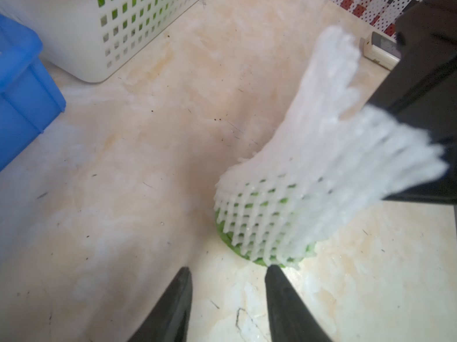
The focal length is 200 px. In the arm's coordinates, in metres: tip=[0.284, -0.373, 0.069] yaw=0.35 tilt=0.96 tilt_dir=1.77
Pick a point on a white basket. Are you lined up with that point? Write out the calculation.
White basket: at (92, 29)
Spot straight below the gripper: (212, 275)
Error right in the picture ≈ -0.097 m
Error up in the picture ≈ 0.142 m
Picture right, in the arm's axes = (cos(yaw), sin(yaw)) = (cos(0.35), sin(0.35)) = (0.939, 0.343)
Picture up, in the arm's axes = (-sin(yaw), cos(yaw)) = (-0.343, 0.939)
Move = error right * picture right + error up * picture up = -0.097 * (0.939, 0.343) + 0.142 * (-0.343, 0.939) = (-0.140, 0.100) m
Goal = tip + move = (0.284, -0.373) + (-0.140, 0.100) = (0.144, -0.273) m
Distance to move = sqrt((-0.140)^2 + 0.100^2) = 0.172 m
Lined up (within 0.02 m)? 0.172 >= 0.02, so no
